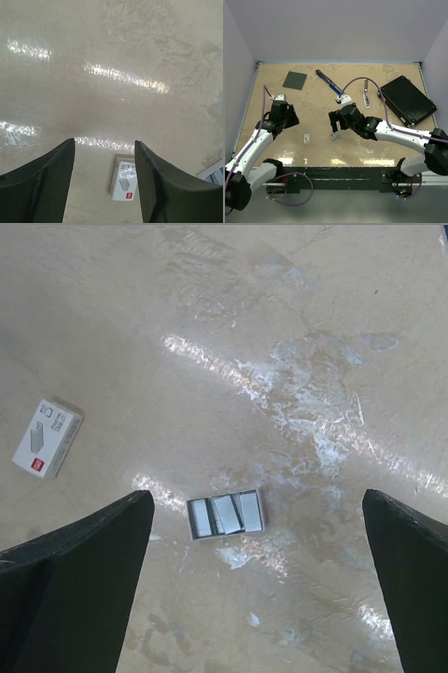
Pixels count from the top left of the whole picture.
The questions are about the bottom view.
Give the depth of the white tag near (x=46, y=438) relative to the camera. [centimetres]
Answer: 27.5 cm
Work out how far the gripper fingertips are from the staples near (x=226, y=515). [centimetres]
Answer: 11.4 cm
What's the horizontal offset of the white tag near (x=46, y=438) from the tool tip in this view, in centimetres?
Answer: 16.0 cm left
